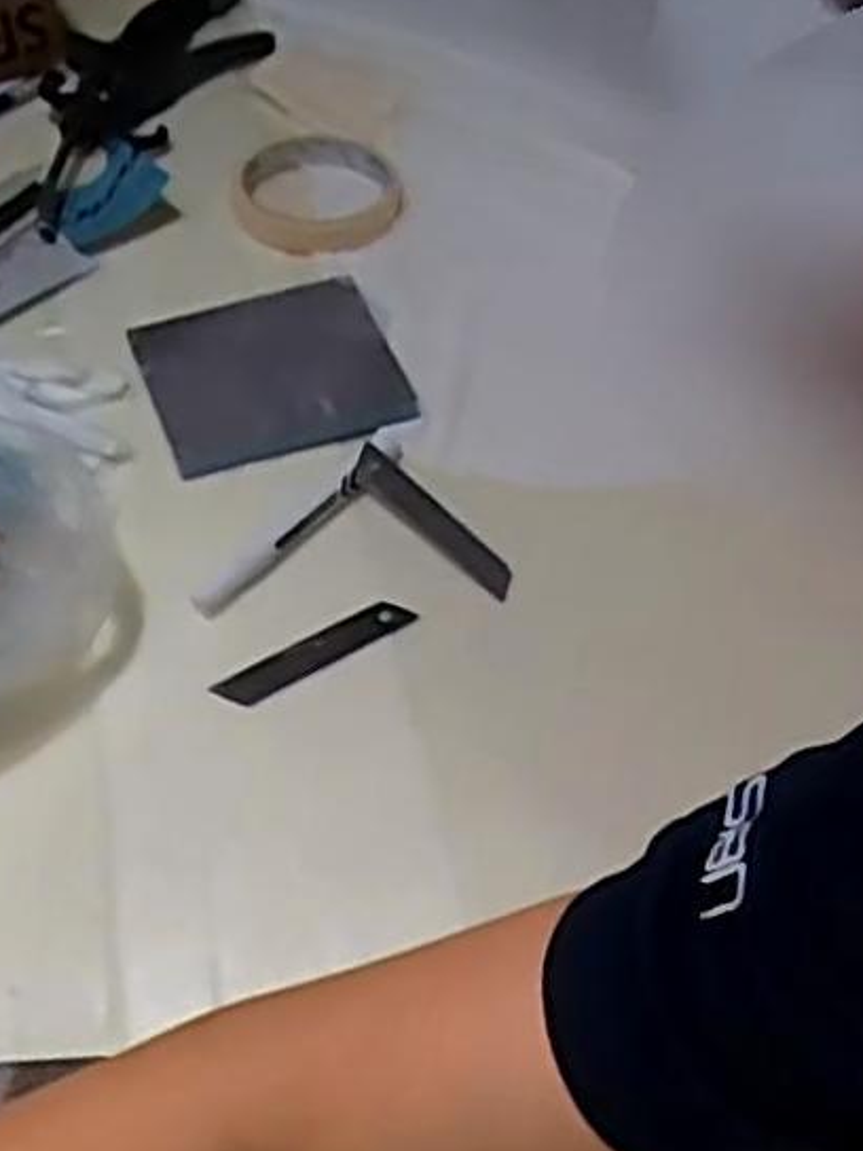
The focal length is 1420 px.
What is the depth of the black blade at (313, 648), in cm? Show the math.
Opposite edges: (224, 700), (405, 607)
Real size ≈ 8.7 cm
Apparent size = √((405 − 224)² + (700 − 607)²) = 203 px
Depth = focal length × real size ÷ apparent size = 1420 × 8.7 ÷ 203 = 60.9 cm
